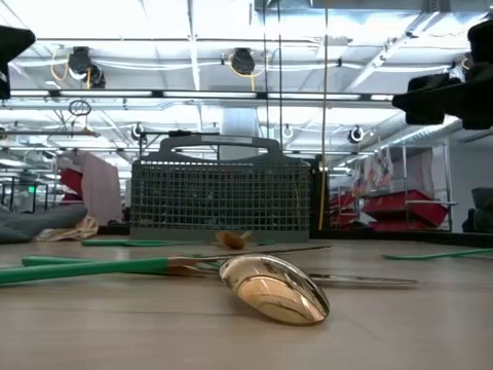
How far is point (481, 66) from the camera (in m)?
0.37
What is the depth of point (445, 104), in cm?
32.7
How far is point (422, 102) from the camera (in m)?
0.33
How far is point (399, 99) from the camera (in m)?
0.36
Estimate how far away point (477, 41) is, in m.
0.36
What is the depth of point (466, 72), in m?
0.38
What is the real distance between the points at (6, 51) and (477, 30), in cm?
51.8
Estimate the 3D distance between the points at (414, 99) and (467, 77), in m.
0.07
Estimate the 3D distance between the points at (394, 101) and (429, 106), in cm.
4.0
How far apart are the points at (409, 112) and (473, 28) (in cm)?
11.1
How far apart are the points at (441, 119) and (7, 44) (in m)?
0.50
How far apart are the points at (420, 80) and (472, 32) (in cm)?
7.0
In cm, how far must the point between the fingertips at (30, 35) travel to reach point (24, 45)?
1.4
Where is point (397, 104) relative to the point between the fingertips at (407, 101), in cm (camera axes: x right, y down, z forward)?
0.0, -0.1, 1.7
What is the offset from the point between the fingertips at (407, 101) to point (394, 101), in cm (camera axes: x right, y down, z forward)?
-0.4, -0.4, 1.6
